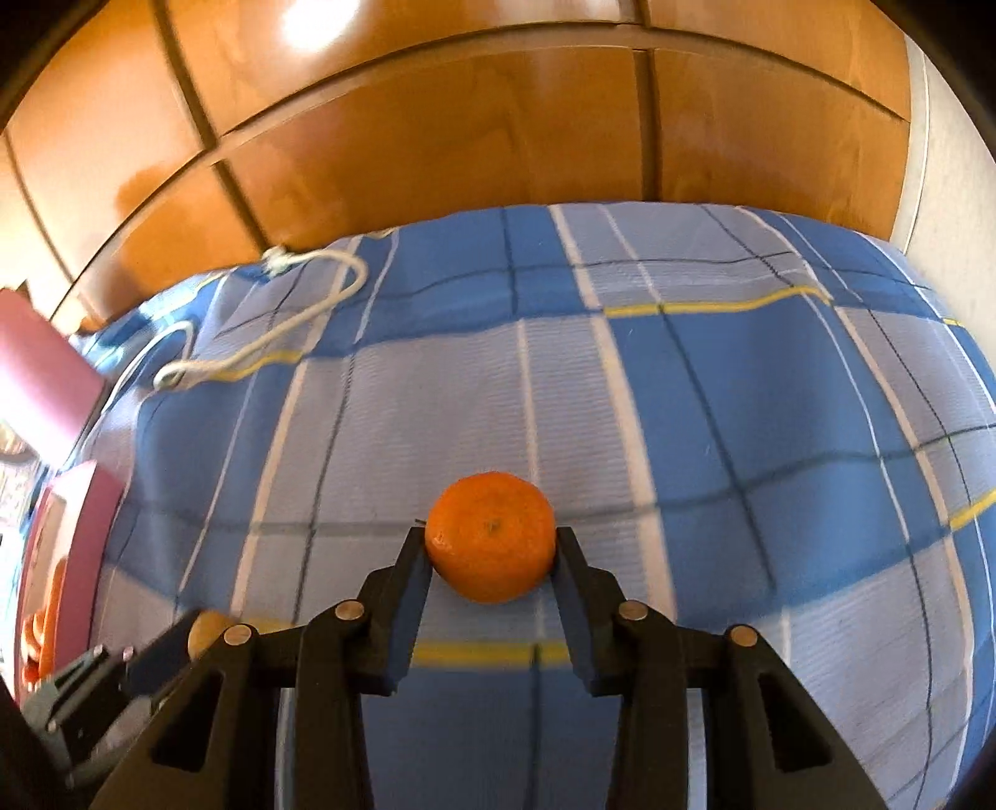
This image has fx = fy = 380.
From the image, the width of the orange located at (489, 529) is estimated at 3.7 centimeters.
